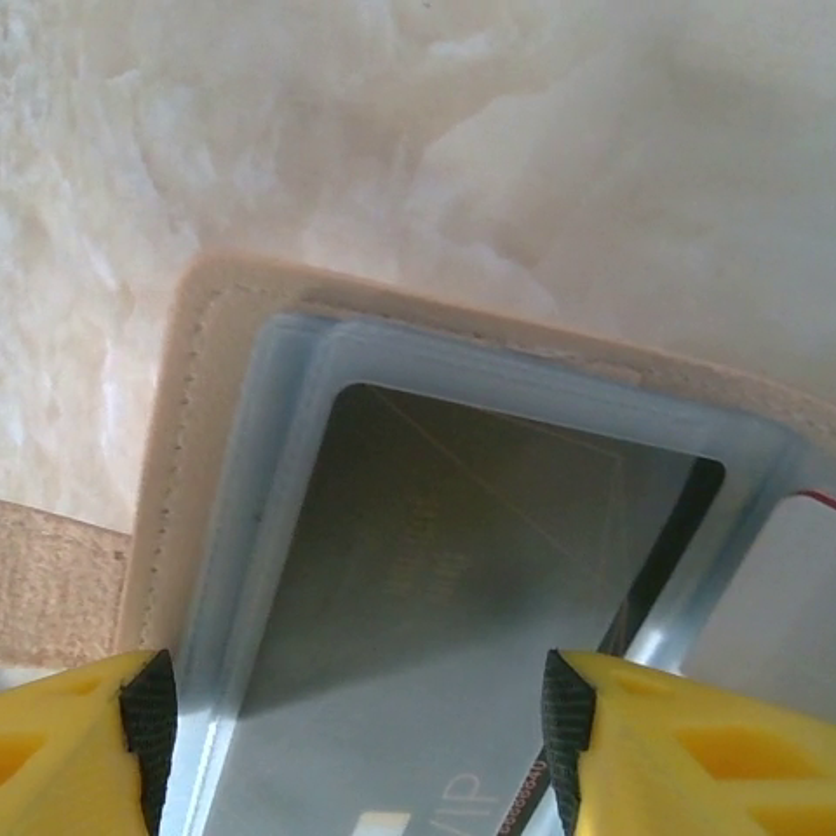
In gripper terms, how much left/right and up/down until the tool tip points at the beige cover at (171,453) in metres?
The offset is 0.023 m to the left and 0.032 m up.
Vertical misalignment, gripper frame, to the dark grey card marked VIP at (443,594): how much and which way in metres?
Target offset 0.009 m up.
Give the lateral move that would center the gripper on the dark grey card marked VIP at (443,594). (Unit: metres)
It's 0.012 m to the right.
